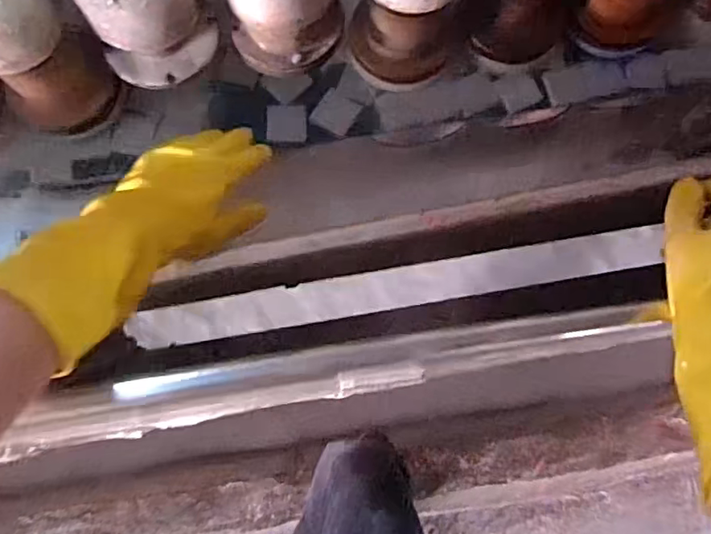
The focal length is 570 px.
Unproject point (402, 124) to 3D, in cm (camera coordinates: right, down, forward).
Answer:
(5.7, -17.4, 69.4)

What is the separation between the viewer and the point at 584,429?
1105 mm

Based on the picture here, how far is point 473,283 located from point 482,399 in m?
0.320

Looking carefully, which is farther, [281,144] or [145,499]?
[145,499]

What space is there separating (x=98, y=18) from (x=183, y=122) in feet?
0.657

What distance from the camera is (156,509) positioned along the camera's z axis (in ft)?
3.294

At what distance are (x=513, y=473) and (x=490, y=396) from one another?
0.510 ft

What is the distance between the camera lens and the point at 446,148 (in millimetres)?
700

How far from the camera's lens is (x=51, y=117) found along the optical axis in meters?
0.623

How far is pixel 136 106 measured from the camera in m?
0.656

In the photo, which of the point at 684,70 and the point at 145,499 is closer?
the point at 684,70

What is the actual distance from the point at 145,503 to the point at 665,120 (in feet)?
3.341

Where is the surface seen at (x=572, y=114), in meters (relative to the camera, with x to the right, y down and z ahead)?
(0.267, -0.187, 0.699)

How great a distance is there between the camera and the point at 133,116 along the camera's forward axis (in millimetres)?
658

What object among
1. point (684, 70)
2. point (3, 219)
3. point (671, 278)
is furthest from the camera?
point (684, 70)

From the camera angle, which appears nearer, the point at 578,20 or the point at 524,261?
the point at 578,20

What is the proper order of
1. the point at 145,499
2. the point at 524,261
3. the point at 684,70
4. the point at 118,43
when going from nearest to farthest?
the point at 118,43
the point at 684,70
the point at 145,499
the point at 524,261

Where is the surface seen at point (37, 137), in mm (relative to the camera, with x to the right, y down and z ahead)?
(-348, -141, 623)

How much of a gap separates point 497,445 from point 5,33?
1017 millimetres

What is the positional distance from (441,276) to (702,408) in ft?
3.278

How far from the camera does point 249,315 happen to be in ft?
4.096

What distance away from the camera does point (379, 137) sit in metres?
0.697

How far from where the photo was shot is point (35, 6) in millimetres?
498
